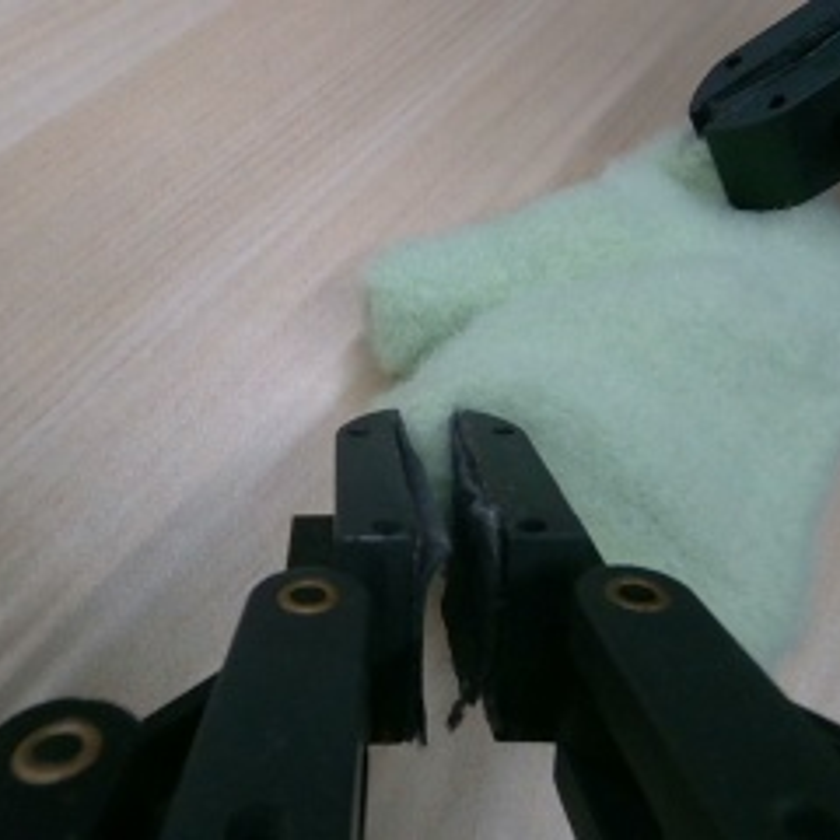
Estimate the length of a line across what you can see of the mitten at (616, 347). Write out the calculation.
Physical size: about 6.6 cm
Opposite edges: (406, 246), (838, 454)
Apparent size = sqrt((838 - 406)^2 + (454 - 246)^2) = 479 px
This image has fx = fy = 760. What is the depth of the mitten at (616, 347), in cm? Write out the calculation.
Distance from the camera = focal length * physical size / apparent size = 760 * 6.6 / 479 = 10.5 cm
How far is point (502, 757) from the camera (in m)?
0.106
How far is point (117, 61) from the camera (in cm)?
15.7
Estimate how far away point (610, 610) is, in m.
0.062
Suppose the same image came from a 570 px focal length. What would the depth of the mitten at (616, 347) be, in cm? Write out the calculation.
Distance from the camera = focal length * physical size / apparent size = 570 * 6.6 / 479 = 7.9 cm
